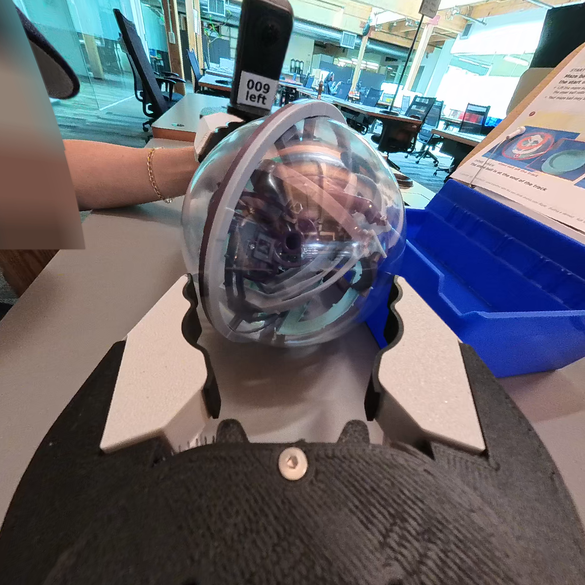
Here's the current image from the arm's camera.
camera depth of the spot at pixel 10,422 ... 14.6 centimetres
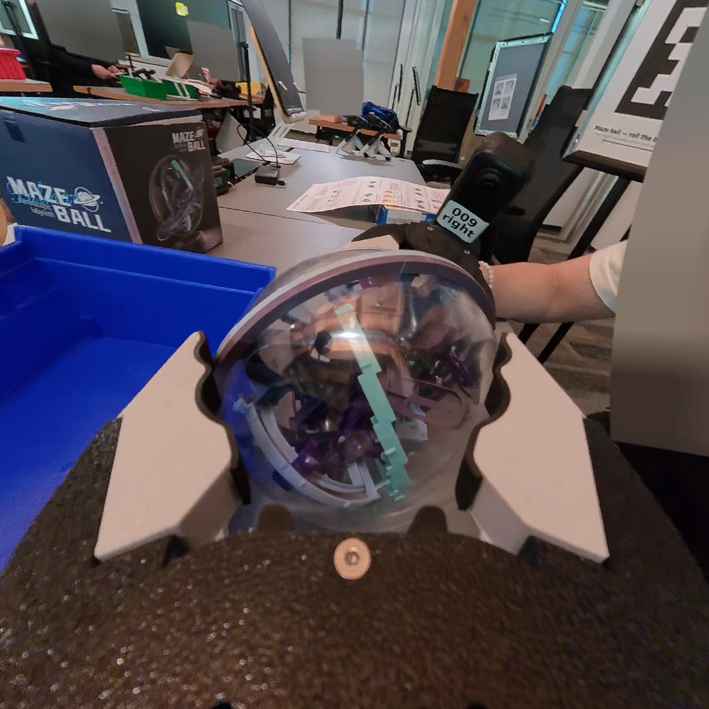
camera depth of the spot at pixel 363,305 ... 12.3 centimetres
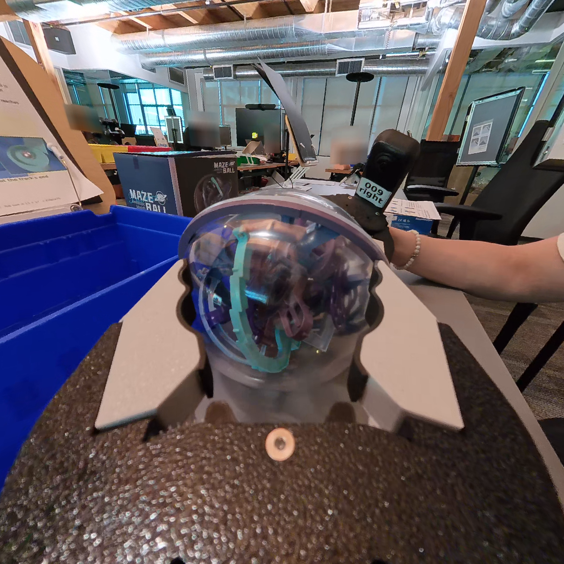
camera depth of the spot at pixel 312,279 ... 13.6 centimetres
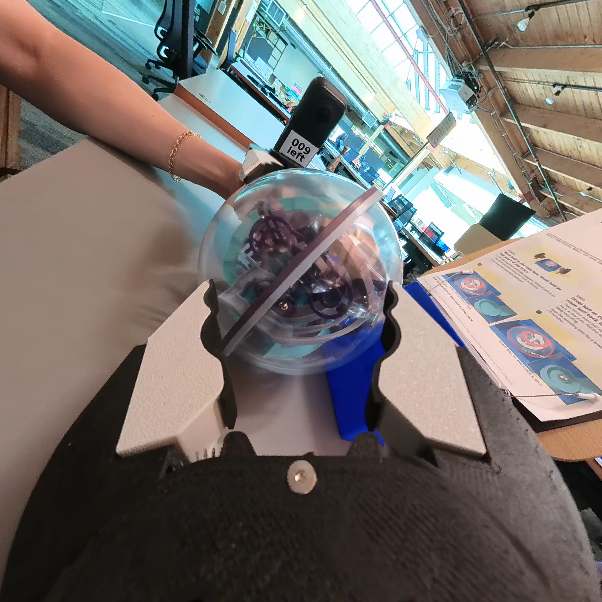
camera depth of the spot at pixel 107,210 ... 23.8 centimetres
